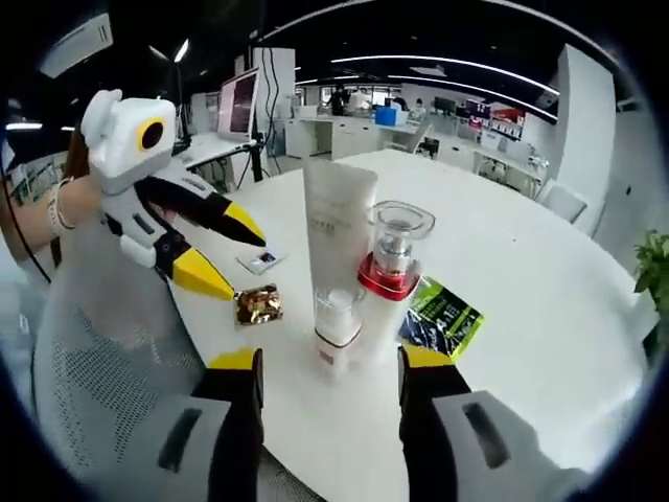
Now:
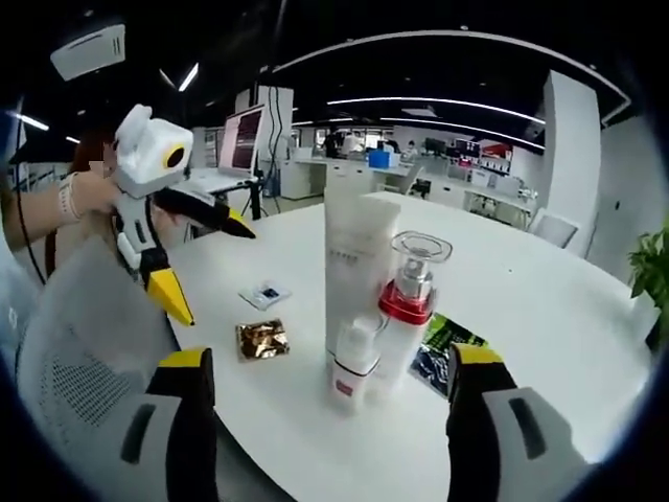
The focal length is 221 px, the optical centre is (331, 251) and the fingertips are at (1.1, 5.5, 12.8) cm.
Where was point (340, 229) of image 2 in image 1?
[318, 197]
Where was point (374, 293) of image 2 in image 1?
[353, 265]
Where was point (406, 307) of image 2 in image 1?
[383, 283]
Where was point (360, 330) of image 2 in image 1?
[334, 304]
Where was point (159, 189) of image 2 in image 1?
[142, 178]
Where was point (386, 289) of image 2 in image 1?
[365, 261]
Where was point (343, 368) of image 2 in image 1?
[322, 339]
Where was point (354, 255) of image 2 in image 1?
[332, 225]
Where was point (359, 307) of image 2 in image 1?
[337, 279]
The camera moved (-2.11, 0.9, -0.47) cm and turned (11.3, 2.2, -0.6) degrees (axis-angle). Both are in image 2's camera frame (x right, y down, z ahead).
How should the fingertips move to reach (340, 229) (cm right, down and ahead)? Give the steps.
In image 1: (318, 197)
Lens distortion: small
With the camera's turn undone = (318, 197) rotated by (-11.3, -2.2, 0.6) degrees = (310, 241)
Parallax in x = 310 - 340 = -30 px
Pixels from centre = 310 - 331 = -21 px
Depth = (focal length * move right - pixels from centre * move ahead) / parallax = (221 * (-2.11) - (-21) * (-0.47)) / (-30) = (-466.31 - 9.87) / (-30) = -476.18 / (-30) = 15.9 cm
Right of the camera = (x - centre x) * depth / focal length = (340 - 331) * 15.9 / 221 = 0.6 cm
Down from the camera = (y - centre y) * depth / focal length = (229 - 251) * 15.9 / 221 = -1.6 cm
Offset = (right, down, depth) - fingertips = (0.6, -1.6, 15.9) - (1.1, 5.5, 12.8) = (-0.5, -7.1, 3.1) cm
Between the fingers? no
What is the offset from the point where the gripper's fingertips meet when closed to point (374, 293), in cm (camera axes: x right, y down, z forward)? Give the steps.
In image 1: (353, 265)
Lens distortion: small
With the camera's turn undone = (353, 265) rotated by (-11.3, -2.2, 0.6) degrees = (345, 310)
Parallax in x = 345 - 374 = -29 px
Pixels from centre = 345 - 331 = 14 px
Depth = (focal length * move right - pixels from centre * move ahead) / parallax = (221 * (-2.11) - 14 * (-0.47)) / (-29) = (-466.31 - (-6.58)) / (-29) = -459.73 / (-29) = 15.9 cm
Right of the camera = (x - centre x) * depth / focal length = (374 - 331) * 15.9 / 221 = 3.1 cm
Down from the camera = (y - centre y) * depth / focal length = (293 - 251) * 15.9 / 221 = 3.0 cm
Offset = (right, down, depth) - fingertips = (3.1, 3.0, 15.9) - (1.1, 5.5, 12.8) = (2.0, -2.5, 3.1) cm
Between the fingers? no
